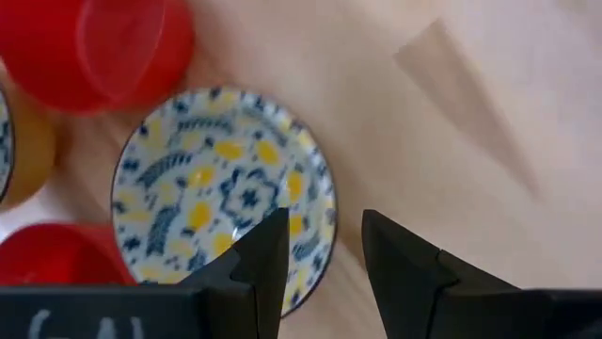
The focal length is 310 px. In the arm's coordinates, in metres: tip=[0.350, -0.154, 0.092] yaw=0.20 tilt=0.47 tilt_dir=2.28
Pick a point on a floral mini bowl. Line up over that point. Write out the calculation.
Floral mini bowl: pixel (222, 161)
Spot straight below the gripper: (341, 218)
Offset right in the image ≈ -0.080 m
Offset up in the image ≈ 0.030 m
Image right, in the arm's axes = (cos(yaw), sin(yaw)) = (cos(0.20), sin(0.20)) = (0.980, 0.199)
Image up, in the arm's axes = (-sin(yaw), cos(yaw)) = (-0.199, 0.980)
Move = offset right * image right + offset up * image up = -0.080 * (0.980, 0.199) + 0.030 * (-0.199, 0.980) = (-0.084, 0.013) m
Goal = tip + move = (0.350, -0.154) + (-0.084, 0.013) = (0.266, -0.141) m
Distance to move = sqrt((-0.084)^2 + 0.013^2) = 0.085 m
Lined up before the move (within 0.02 m)? 0.085 >= 0.02, so no
